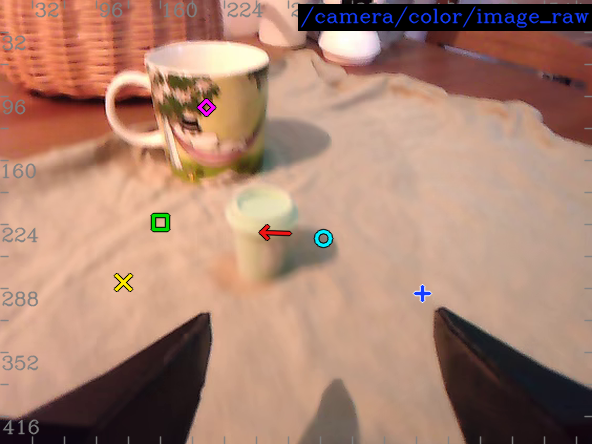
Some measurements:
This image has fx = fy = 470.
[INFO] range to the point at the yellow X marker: 0.241 m.
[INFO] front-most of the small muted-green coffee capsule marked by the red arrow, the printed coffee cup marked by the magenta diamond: The small muted-green coffee capsule.
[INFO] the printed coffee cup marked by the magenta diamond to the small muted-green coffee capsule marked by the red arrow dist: 0.113 m.
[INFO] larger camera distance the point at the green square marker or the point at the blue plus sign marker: The point at the green square marker.
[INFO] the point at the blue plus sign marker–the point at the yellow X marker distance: 0.153 m.
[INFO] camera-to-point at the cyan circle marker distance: 0.281 m.
